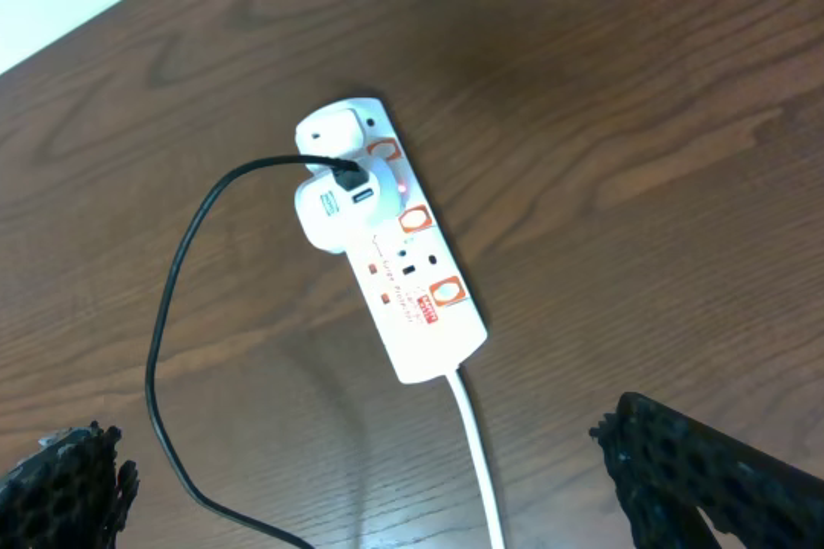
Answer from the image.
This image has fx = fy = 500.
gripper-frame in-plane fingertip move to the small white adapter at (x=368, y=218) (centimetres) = right by 1.6, then down by 3.1
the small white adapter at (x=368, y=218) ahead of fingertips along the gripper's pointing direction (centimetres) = 23.5
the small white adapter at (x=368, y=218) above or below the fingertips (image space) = above
